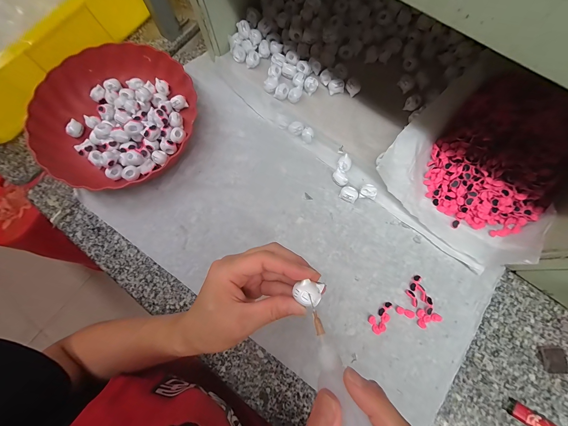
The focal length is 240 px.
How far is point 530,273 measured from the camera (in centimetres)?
32.8

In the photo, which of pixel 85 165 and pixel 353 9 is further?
pixel 353 9

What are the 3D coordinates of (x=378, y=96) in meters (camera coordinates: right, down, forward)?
(0.159, -0.197, 0.407)

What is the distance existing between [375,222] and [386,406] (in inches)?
10.27

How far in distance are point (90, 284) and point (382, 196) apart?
1333 millimetres

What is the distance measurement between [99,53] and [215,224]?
13.48 inches

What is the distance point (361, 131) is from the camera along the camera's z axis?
39.1cm

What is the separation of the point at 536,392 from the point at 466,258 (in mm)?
185

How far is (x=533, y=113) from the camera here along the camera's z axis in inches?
13.47

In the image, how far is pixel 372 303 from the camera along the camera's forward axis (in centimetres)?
34.2

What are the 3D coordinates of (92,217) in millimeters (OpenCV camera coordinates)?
(-300, 7, 380)

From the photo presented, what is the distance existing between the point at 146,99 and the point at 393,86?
410 mm

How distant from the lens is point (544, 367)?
31.7cm

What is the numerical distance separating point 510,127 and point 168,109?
0.52m

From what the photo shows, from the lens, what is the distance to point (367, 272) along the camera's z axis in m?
0.35

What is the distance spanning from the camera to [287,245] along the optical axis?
14.20 inches

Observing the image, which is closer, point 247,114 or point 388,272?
point 388,272

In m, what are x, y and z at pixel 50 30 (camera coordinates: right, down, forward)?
(-0.337, -0.263, 0.351)

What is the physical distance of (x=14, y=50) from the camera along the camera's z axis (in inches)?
13.00

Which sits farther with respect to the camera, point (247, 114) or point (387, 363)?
point (247, 114)

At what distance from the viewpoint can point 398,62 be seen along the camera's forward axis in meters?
0.41
